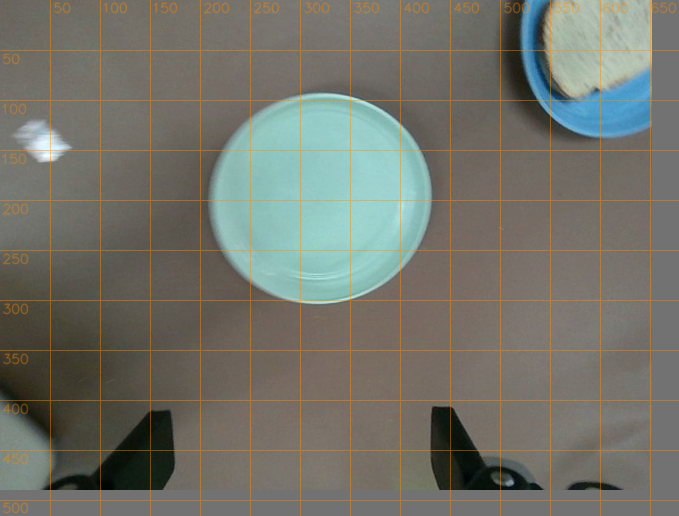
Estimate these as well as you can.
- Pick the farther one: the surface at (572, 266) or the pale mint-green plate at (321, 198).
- The surface at (572, 266).
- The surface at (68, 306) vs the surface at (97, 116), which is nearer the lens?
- The surface at (97, 116).
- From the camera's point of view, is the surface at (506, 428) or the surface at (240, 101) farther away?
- The surface at (506, 428).
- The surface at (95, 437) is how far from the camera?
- About 50.2cm.
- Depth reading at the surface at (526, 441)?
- About 58.7cm.
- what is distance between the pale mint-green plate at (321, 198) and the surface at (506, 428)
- About 41.1cm.
